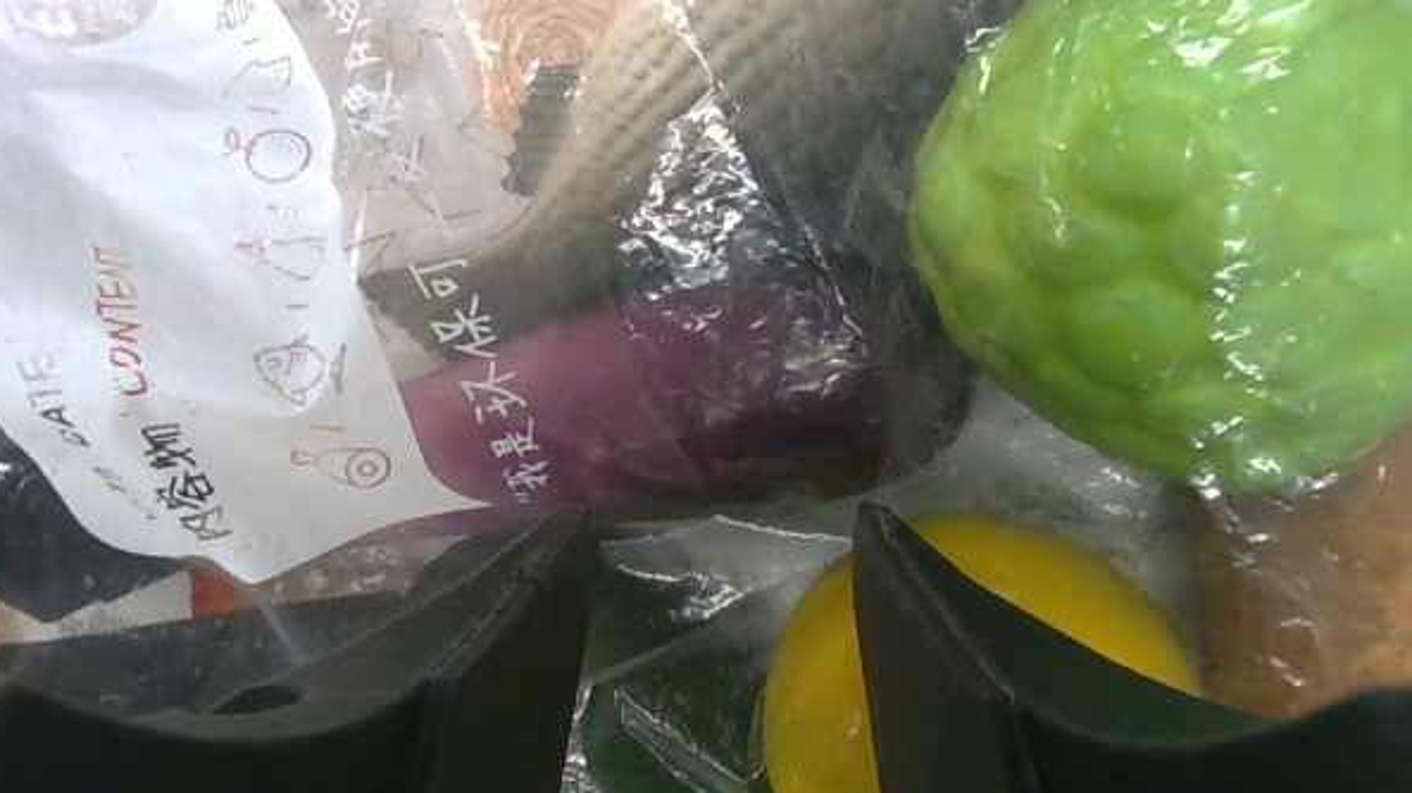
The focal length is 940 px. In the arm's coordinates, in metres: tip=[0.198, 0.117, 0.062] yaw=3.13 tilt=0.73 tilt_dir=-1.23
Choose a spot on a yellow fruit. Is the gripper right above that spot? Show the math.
Yellow fruit: at (820, 763)
Where the gripper would land: (796, 455)
Error right in the image ≈ 0.017 m
Error up in the image ≈ -0.038 m
Image right, in the arm's axes = (cos(yaw), sin(yaw)) = (cos(3.13), sin(3.13)) = (-1.000, 0.012)
Image up, in the arm's axes = (-sin(yaw), cos(yaw)) = (-0.012, -1.000)
Move = error right × image right + error up × image up = 0.017 × (-1.000, 0.012) + (-0.038) × (-0.012, -1.000) = (-0.017, 0.038) m
New position = tip + move = (0.198, 0.117) + (-0.017, 0.038) = (0.181, 0.155) m
Length of the move = √((-0.017)² + 0.038²) = 0.042 m
Lined up (within 0.02 m)? 0.042 ≥ 0.02, so no
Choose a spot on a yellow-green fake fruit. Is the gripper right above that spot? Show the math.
Yellow-green fake fruit: at (1201, 215)
Where the gripper would land: (796, 455)
Error right in the image ≈ 0.063 m
Error up in the image ≈ 0.050 m
Image right, in the arm's axes = (cos(yaw), sin(yaw)) = (cos(3.13), sin(3.13)) = (-1.000, 0.012)
Image up, in the arm's axes = (-sin(yaw), cos(yaw)) = (-0.012, -1.000)
Move = error right × image right + error up × image up = 0.063 × (-1.000, 0.012) + 0.050 × (-0.012, -1.000) = (-0.064, -0.049) m
New position = tip + move = (0.198, 0.117) + (-0.064, -0.049) = (0.134, 0.068) m
Length of the move = √((-0.064)² + (-0.049)²) = 0.081 m
Lined up (within 0.02 m)? 0.081 ≥ 0.02, so no
